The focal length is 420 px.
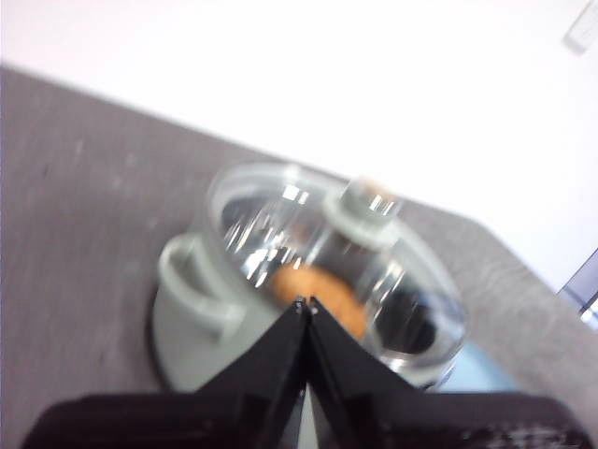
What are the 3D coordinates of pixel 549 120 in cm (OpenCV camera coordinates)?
(62.7, -27.0, 109.7)

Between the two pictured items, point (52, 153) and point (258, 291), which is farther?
point (52, 153)

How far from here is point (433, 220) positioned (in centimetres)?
103.4

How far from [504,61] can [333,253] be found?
0.82 meters

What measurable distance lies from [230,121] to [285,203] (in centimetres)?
46.3

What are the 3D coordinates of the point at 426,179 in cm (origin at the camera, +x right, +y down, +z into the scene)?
(31.0, -11.8, 109.4)

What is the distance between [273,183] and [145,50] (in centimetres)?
44.5

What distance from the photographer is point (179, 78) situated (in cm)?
75.0

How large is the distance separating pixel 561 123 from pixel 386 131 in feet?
1.68

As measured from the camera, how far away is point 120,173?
21.75 inches

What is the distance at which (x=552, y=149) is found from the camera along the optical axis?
1.17 metres

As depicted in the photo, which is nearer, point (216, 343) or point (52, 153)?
point (216, 343)

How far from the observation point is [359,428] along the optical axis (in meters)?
0.06

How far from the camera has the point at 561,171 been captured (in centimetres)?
123.9

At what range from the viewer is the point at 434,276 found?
1.355 feet

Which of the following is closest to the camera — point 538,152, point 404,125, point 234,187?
point 234,187

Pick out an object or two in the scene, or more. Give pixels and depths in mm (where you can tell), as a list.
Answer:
- orange-brown potato (322, 293)
- steamer (201, 323): 284 mm
- lid (308, 243)

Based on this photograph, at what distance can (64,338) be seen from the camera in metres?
0.33
